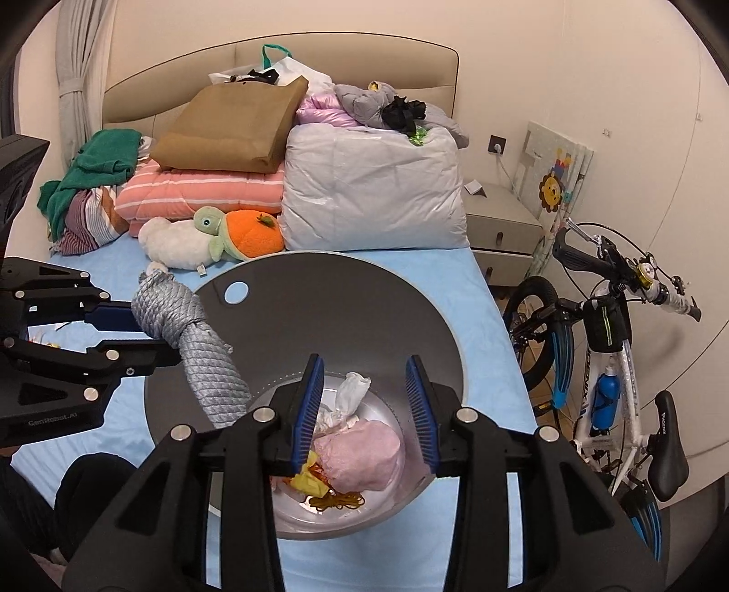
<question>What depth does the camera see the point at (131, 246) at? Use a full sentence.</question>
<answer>The camera is separated from the point at (131, 246) by 68.5 cm.</answer>
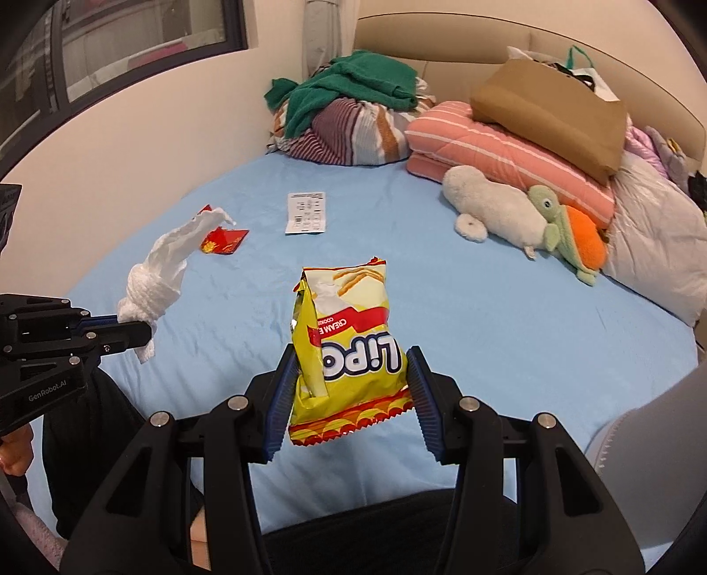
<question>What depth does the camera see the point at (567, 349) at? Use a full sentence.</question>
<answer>The camera is separated from the point at (567, 349) by 34.4 cm.</answer>
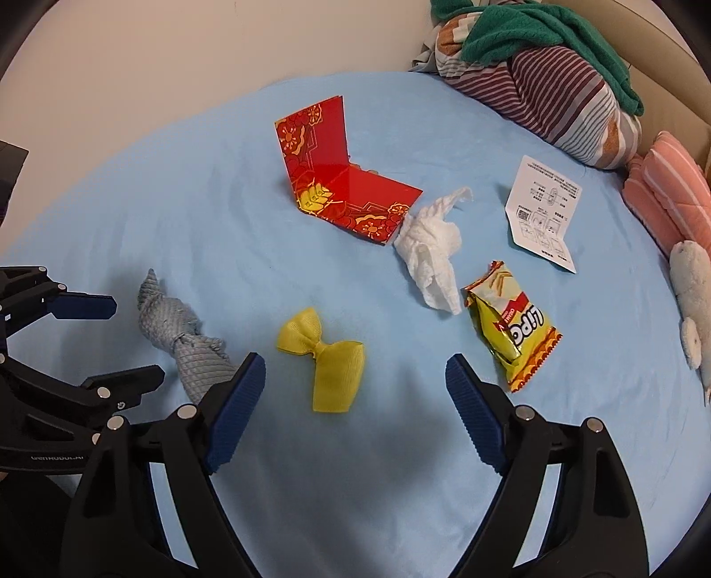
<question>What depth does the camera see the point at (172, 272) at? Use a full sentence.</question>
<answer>The camera is separated from the point at (172, 272) by 19.5 cm.</answer>
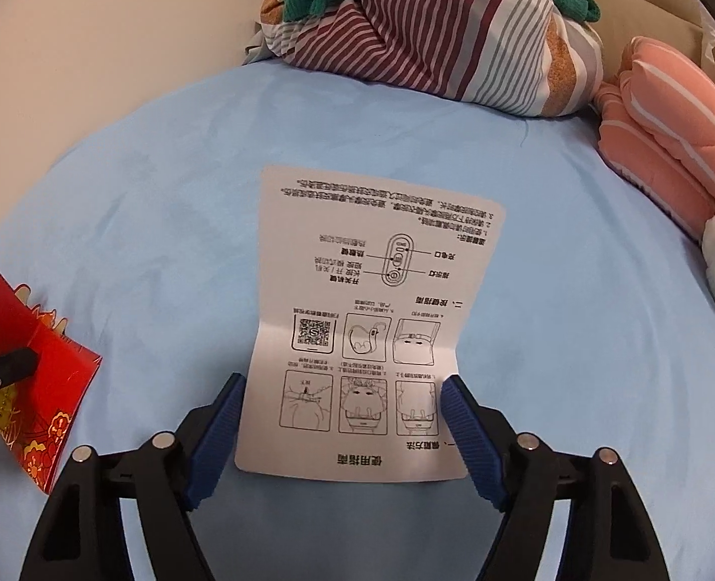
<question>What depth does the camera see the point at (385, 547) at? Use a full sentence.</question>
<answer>The camera is separated from the point at (385, 547) by 7.9 cm.</answer>
